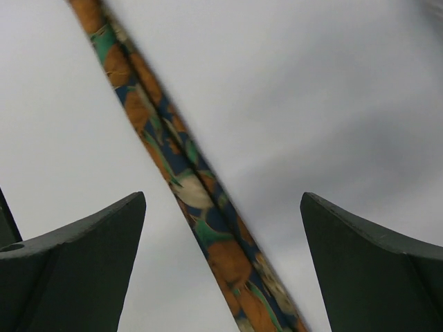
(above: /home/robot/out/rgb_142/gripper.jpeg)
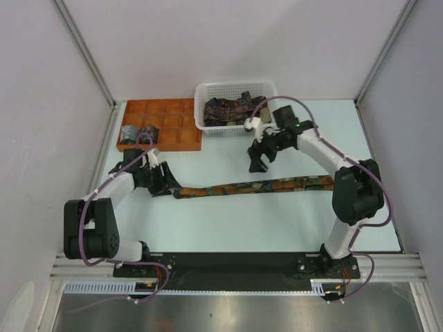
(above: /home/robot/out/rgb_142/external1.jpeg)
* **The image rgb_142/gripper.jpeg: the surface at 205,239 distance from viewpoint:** 28.2 cm
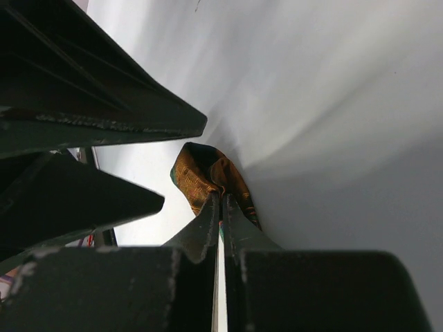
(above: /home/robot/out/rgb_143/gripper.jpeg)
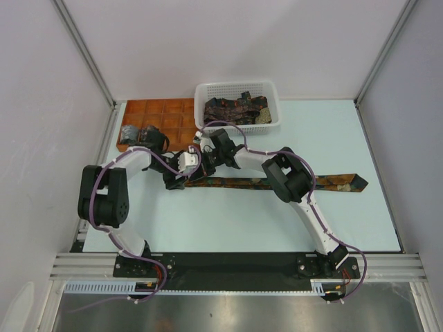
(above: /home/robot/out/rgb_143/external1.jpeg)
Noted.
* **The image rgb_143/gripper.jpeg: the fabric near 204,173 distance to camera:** 15.3 cm
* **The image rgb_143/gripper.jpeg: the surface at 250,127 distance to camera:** 14.7 cm
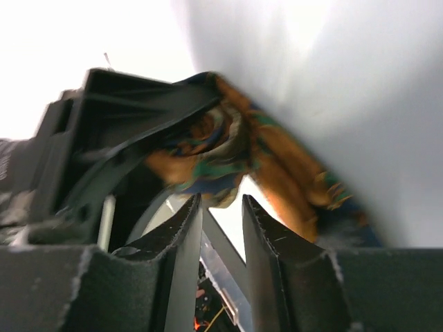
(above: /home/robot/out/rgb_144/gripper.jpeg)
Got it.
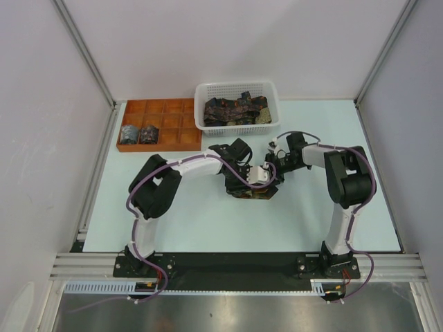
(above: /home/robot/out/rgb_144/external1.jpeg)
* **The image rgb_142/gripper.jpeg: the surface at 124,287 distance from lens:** 12.2 cm
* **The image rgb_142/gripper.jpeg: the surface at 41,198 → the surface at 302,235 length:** 32.6 cm
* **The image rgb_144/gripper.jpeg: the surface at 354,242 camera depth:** 11.7 cm
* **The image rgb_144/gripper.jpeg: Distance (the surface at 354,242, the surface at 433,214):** 3.5 cm
